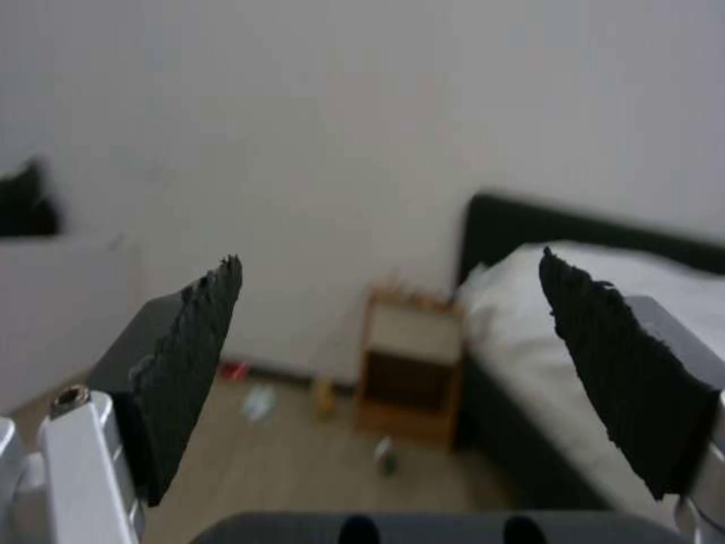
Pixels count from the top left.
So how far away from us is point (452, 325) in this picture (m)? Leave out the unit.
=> 1.39
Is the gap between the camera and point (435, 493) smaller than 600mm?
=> no
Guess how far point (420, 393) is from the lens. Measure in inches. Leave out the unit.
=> 58
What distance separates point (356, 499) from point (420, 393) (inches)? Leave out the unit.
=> 19
